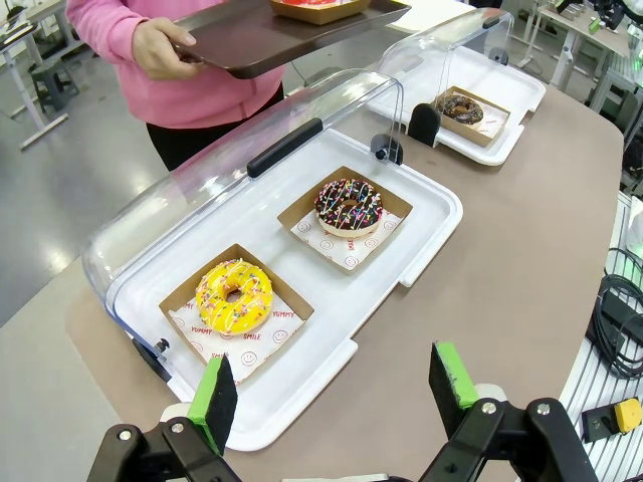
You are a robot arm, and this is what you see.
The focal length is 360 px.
Suppose a light puff of air blows the yellow donut seen at <237, 316> slightly toward the camera's left. Do the yellow donut seen at <237, 316> and the sprinkled donut seen at <349, 203> end up closer together or further apart?
1. closer together
2. further apart
2. further apart
Which arrow key, right or left, moves a cursor on this image from the sprinkled donut seen at <349, 203> toward the yellow donut seen at <237, 316>?
1. right
2. left
2. left
